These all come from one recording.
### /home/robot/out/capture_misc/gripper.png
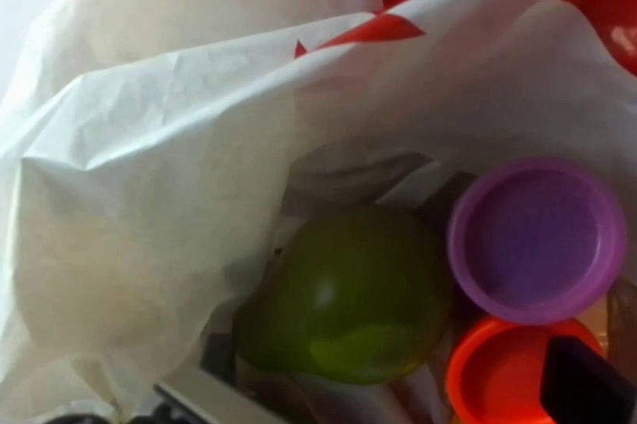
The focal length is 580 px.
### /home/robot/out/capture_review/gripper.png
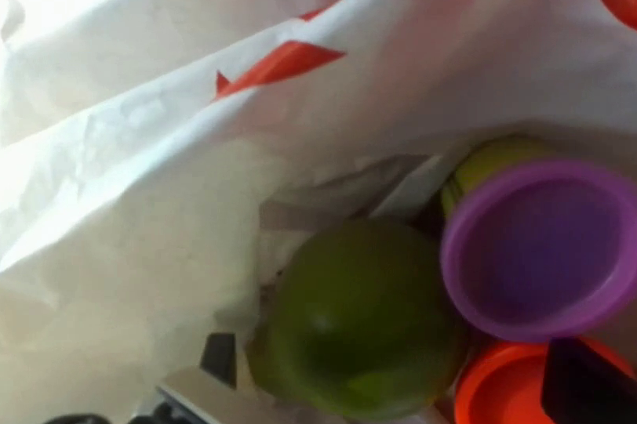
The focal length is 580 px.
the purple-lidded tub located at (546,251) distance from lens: 143 mm.
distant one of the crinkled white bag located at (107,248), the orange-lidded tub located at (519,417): The orange-lidded tub.
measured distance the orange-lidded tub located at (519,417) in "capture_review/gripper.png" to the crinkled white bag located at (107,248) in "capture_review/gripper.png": 129 mm.
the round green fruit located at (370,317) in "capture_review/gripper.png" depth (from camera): 158 mm.
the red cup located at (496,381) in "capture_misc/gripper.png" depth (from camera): 198 mm.
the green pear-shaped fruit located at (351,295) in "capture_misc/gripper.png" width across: 65 mm.
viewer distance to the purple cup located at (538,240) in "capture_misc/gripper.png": 173 mm.
